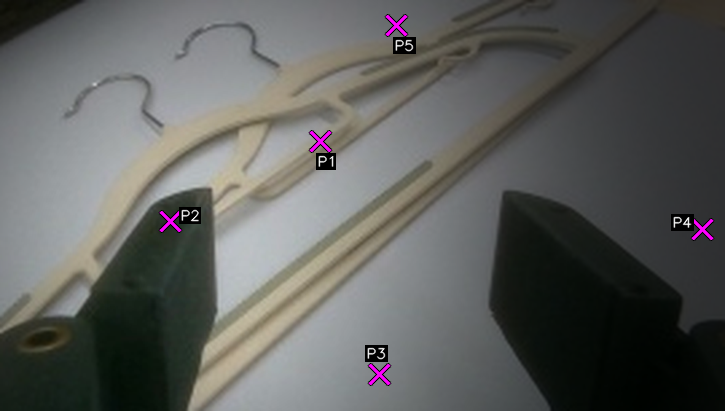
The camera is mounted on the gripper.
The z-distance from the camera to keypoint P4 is 26.5 cm.
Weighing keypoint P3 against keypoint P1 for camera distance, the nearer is keypoint P3.
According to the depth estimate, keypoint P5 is 37.5 cm from the camera.
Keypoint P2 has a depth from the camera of 8.9 cm.
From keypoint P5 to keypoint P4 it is 20.7 cm.
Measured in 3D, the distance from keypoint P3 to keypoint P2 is 15.2 cm.
